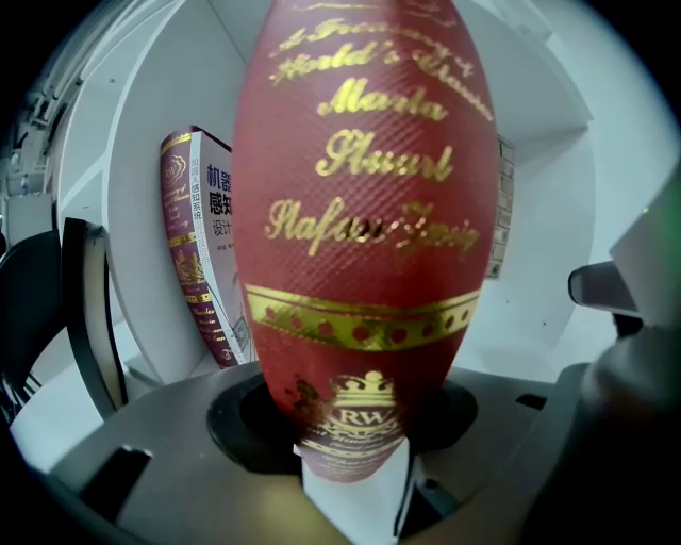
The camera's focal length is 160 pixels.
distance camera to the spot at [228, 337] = 13.4 centimeters
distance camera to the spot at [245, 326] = 16.0 centimeters
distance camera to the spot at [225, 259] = 13.6 centimeters
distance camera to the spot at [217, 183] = 11.9 centimeters
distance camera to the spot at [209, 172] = 10.5 centimeters
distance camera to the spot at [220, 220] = 13.0 centimeters
